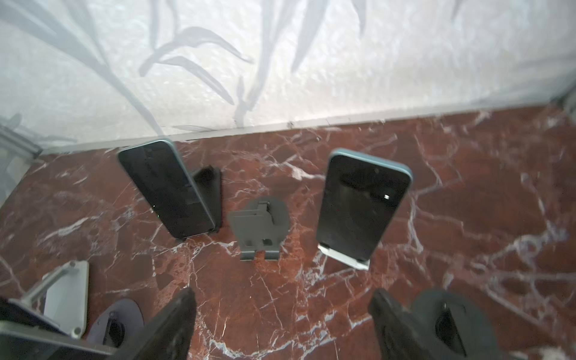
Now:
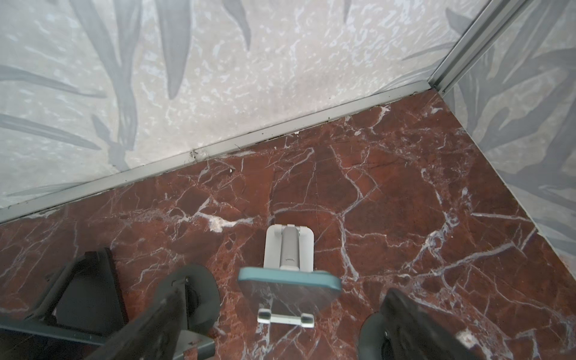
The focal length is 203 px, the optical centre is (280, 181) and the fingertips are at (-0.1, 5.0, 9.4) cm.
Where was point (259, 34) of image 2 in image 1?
[371, 26]
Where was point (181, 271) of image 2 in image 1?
[264, 198]
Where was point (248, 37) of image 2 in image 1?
[362, 28]
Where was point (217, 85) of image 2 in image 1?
[326, 66]
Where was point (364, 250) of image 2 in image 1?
[434, 229]
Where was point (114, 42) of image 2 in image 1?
[274, 24]
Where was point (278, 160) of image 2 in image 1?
[361, 138]
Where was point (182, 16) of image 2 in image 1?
[321, 7]
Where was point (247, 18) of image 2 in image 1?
[366, 11]
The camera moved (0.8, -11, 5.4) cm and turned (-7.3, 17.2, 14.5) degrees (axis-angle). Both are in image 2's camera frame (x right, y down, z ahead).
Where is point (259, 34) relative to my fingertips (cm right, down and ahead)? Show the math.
Same point in image 1: (371, 26)
Lens distortion: small, but non-square pixels can throw off triangulation
Depth by eye: about 23.2 cm
Right of the camera: about -2.4 cm
Down from the camera: about -15.7 cm
Offset = (right, down, depth) - fingertips = (-2.4, -15.7, 23.2) - (-0.1, 5.0, 9.4) = (-2.3, -20.7, 13.8) cm
Between the fingers? no
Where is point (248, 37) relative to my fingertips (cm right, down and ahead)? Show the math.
Same point in image 1: (362, 28)
Lens distortion: small, but non-square pixels can throw off triangulation
Depth by eye: about 23.1 cm
Right of the camera: about -3.6 cm
Down from the camera: about -15.3 cm
Offset = (right, down, depth) - fingertips = (-3.6, -15.3, 23.1) - (-0.1, 5.0, 9.4) = (-3.5, -20.3, 13.7) cm
Between the fingers? no
